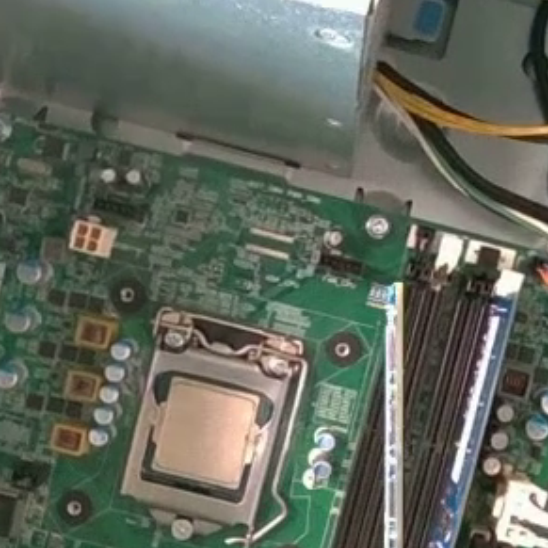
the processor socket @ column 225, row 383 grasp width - 0.050 meters
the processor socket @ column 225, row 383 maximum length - 0.071 meters
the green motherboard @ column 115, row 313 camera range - 0.254 meters
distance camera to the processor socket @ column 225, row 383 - 0.250 meters
